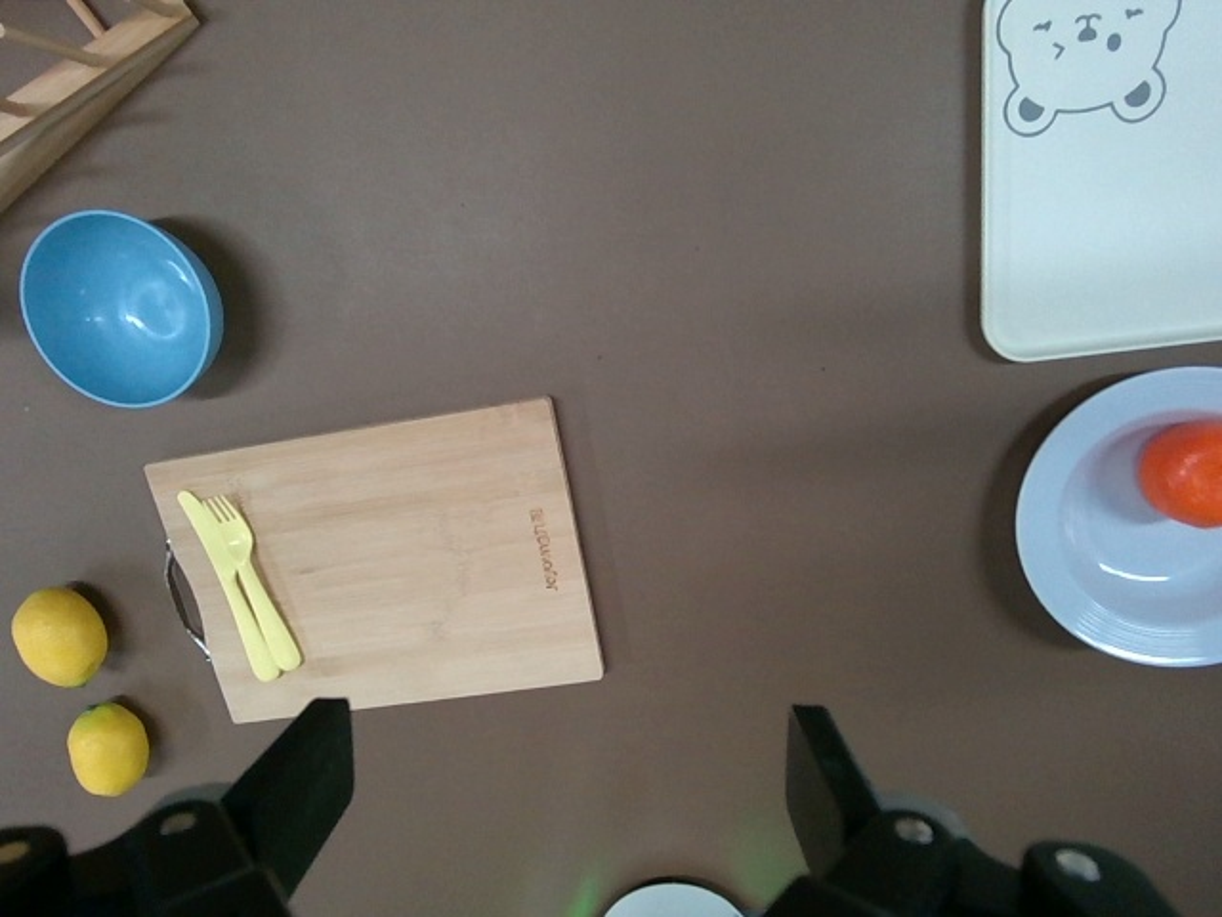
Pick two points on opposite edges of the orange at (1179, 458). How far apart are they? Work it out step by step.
True size ≈ 7.0 cm
Edges: (1179, 425), (1179, 520)
Apparent size = 520 − 425 = 95 px
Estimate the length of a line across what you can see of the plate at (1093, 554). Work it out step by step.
True size ≈ 21.9 cm
Edges: (1118, 383), (1118, 658)
Apparent size = 658 − 383 = 275 px
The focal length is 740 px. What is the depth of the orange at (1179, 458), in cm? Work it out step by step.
Distance = focal length × true size ÷ apparent size = 740 × 7.0 ÷ 95 = 54.5 cm
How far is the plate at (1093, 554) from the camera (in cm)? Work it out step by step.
Distance = focal length × true size ÷ apparent size = 740 × 21.9 ÷ 275 = 58.9 cm
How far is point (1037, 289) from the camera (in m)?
0.529
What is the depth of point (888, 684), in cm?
62.0
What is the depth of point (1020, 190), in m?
0.512
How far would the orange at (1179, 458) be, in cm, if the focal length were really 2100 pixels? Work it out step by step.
Distance = focal length × true size ÷ apparent size = 2100 × 7.0 ÷ 95 = 154.7 cm
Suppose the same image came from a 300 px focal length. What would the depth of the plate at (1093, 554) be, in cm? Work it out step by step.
Distance = focal length × true size ÷ apparent size = 300 × 21.9 ÷ 275 = 23.9 cm
